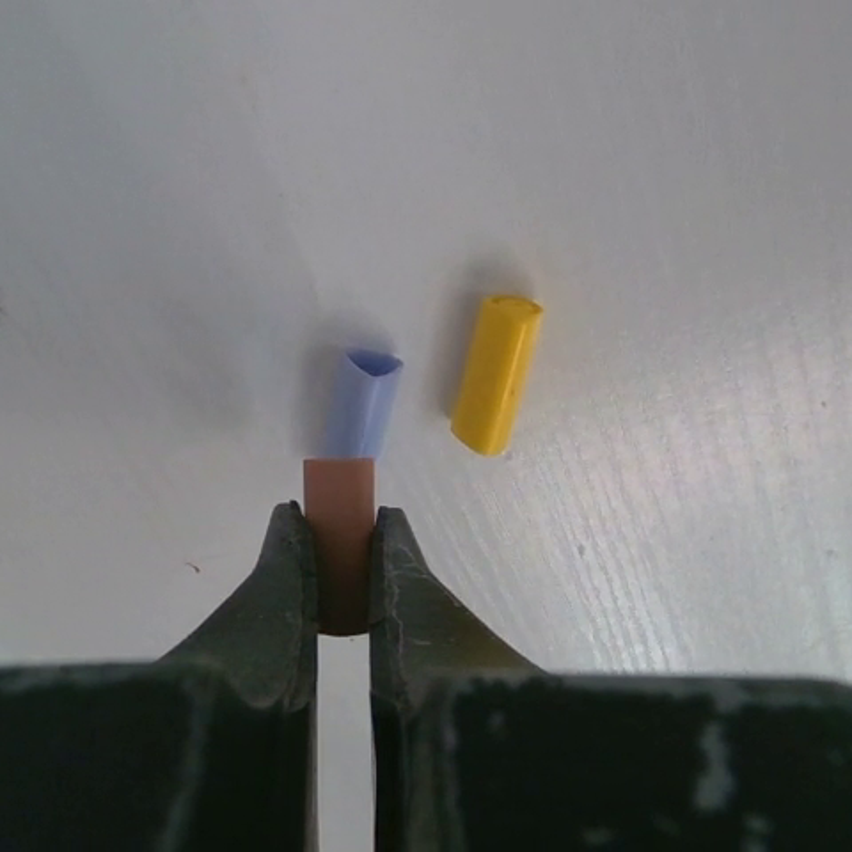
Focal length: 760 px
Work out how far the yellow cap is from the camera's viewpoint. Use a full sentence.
From the lens, the yellow cap is about 5.8 inches away.
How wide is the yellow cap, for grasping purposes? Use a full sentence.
The width of the yellow cap is 0.5 inches.
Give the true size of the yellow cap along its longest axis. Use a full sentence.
The true length of the yellow cap, not its pixel size, is 1.3 inches.
